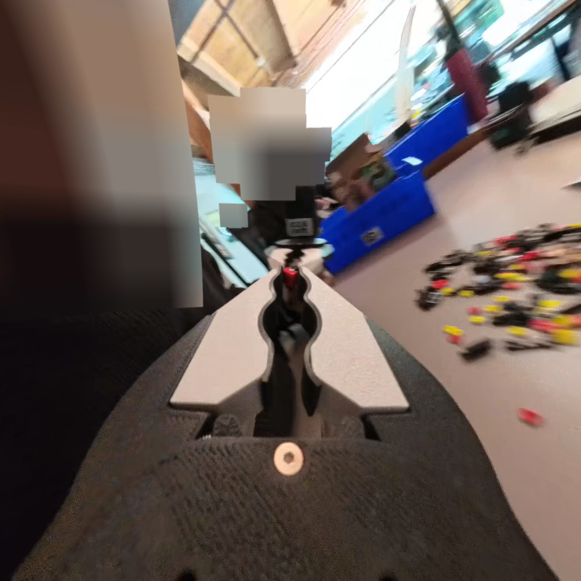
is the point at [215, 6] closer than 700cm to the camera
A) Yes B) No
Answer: A
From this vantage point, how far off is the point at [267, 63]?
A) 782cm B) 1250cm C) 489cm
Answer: C
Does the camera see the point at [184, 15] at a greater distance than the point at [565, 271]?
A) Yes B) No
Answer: A
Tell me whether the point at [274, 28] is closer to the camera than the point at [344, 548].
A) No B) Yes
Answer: A
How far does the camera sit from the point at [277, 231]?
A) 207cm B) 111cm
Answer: B
